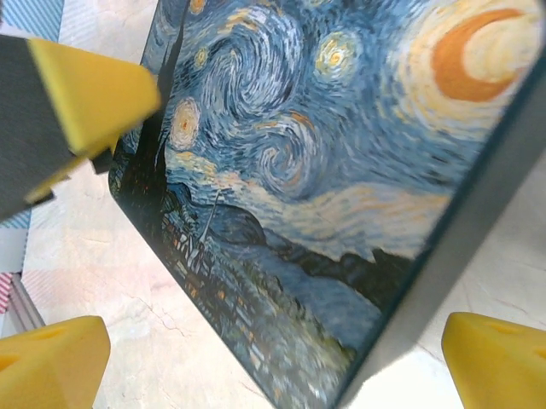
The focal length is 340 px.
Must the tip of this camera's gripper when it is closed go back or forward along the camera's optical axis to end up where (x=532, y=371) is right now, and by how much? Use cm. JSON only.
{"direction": "back", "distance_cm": 3.0}

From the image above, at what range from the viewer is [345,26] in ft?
0.31

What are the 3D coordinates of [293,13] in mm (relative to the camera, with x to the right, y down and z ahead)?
(8, -63, 109)

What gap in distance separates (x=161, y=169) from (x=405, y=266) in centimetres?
11.8

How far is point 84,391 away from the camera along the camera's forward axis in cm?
8.3

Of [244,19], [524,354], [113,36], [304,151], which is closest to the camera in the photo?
[524,354]

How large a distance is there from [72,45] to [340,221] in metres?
0.57

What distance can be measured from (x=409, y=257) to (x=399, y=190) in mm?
16

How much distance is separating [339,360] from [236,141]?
8.0 centimetres

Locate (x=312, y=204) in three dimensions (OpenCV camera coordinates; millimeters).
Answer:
(13, 0, 99)

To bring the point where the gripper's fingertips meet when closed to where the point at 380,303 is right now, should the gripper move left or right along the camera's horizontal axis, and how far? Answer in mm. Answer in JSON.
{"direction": "right", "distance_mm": 26}

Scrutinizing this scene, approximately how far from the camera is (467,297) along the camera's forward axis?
13.6cm

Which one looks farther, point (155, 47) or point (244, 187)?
point (155, 47)

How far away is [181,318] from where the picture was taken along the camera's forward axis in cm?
26.5

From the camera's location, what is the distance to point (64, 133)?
105 millimetres

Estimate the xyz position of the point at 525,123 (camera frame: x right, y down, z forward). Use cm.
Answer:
(6.0, -1.9, 7.8)

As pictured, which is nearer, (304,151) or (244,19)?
(304,151)

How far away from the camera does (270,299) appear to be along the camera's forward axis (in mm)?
108

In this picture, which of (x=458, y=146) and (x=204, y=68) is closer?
(x=458, y=146)

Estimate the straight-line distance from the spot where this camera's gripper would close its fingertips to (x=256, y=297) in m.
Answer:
0.02

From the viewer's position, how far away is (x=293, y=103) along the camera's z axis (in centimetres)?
10.6

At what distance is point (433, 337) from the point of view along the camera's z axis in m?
0.14

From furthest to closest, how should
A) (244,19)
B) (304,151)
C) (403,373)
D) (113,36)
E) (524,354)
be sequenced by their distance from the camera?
(113,36), (403,373), (244,19), (304,151), (524,354)

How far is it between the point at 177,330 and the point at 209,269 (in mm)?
163

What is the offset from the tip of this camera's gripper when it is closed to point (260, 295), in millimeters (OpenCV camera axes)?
(-4, -5, 18)

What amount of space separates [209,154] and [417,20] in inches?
3.29

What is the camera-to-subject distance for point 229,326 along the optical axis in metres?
0.12
